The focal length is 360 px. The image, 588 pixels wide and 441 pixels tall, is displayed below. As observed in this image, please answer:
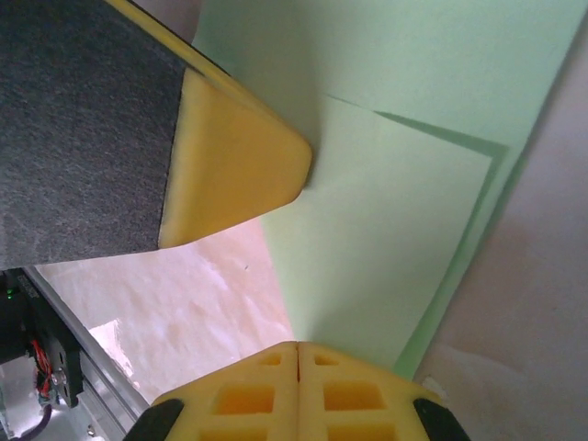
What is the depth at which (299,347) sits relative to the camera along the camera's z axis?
8.6 cm

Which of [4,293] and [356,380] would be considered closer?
[356,380]

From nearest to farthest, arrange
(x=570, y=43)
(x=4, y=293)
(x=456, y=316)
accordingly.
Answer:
(x=570, y=43) → (x=456, y=316) → (x=4, y=293)

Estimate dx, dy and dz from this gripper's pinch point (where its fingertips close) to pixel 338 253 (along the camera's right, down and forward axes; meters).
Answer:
(0.011, -0.028, 0.003)

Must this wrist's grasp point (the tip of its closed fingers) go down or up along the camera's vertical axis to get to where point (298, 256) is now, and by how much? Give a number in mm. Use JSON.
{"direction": "up", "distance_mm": 26}

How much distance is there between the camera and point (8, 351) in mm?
309

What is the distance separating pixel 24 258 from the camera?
2.67 inches

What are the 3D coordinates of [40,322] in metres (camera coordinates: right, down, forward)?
(-0.217, 0.084, 0.306)

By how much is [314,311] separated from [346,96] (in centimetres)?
6.0

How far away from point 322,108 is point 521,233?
5.2 centimetres

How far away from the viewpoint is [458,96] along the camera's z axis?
0.070 meters

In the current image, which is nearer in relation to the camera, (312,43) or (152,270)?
(312,43)

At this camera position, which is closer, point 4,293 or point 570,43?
point 570,43

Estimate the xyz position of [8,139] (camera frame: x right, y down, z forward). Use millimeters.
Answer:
(-47, -14, 58)

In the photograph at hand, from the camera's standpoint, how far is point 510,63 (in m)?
0.063

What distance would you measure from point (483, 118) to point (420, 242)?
2.8cm

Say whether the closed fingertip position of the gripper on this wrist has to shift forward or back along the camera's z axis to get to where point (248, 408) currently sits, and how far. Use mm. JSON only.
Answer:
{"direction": "back", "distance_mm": 20}

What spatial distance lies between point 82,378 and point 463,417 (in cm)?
30.7

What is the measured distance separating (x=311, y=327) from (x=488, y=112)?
7.3 cm

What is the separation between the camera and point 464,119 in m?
0.070

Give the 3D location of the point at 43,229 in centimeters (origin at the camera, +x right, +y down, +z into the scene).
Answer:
(-4.6, 0.1, 6.6)

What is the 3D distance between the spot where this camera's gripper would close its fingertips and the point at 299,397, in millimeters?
29

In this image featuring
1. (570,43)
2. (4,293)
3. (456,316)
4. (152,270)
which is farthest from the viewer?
(4,293)

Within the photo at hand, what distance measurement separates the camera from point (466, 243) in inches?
2.93

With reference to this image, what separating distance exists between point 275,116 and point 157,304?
11.8 centimetres

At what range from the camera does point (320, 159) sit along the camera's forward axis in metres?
0.094

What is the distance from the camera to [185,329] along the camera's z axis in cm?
16.0
